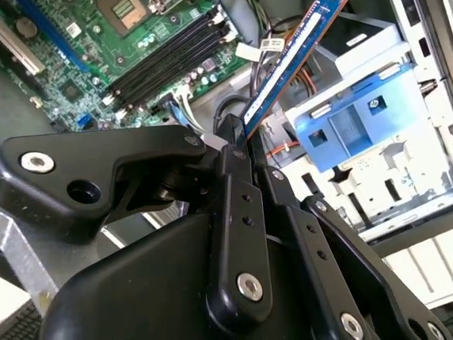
Planning a pinch grasp on the blue drive caddy @ [352, 126]: how wide is it, in m?
About 0.043 m

Okay, and how long is the blue drive caddy @ [352, 126], in m?
About 0.082 m

If you measured from the camera, would the ram @ [296, 50] or the blue drive caddy @ [352, 126] be closer?
The ram

